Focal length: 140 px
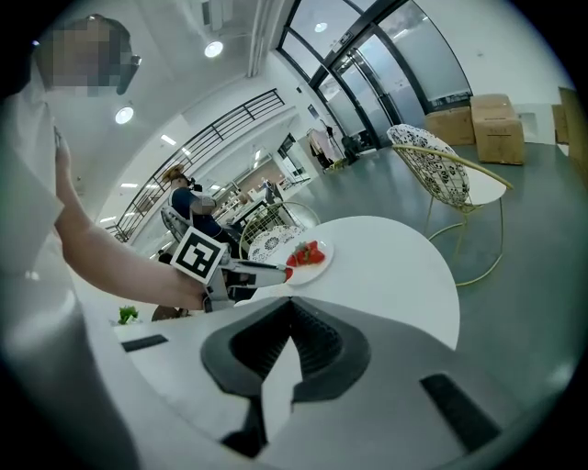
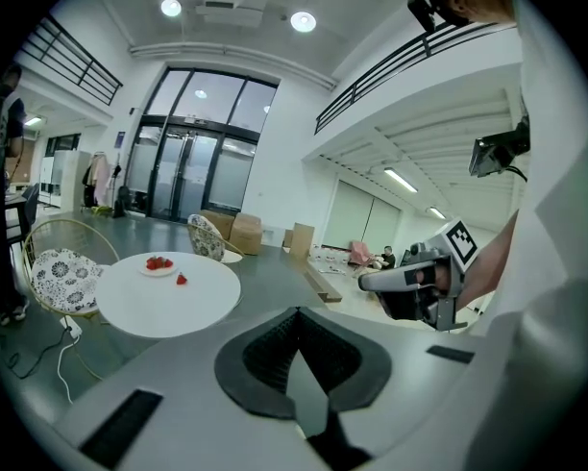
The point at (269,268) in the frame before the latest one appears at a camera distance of 0.27m.
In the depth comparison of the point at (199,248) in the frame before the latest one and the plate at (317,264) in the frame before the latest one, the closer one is the point at (199,248) in the frame before the latest one.
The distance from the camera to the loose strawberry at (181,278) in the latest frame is 0.40m.
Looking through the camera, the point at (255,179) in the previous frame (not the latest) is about 5.30m away.
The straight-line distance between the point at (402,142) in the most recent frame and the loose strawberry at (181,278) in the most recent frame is 3.06m.
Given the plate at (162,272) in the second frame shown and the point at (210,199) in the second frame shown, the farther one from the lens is the point at (210,199) in the second frame shown.
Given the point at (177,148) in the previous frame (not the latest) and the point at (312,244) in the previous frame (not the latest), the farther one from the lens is the point at (177,148) in the previous frame (not the latest).
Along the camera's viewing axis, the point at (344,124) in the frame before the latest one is 3.37m out.
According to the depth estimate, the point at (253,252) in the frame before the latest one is 0.88m from the camera.
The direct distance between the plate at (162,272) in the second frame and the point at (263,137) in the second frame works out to 3.79m.
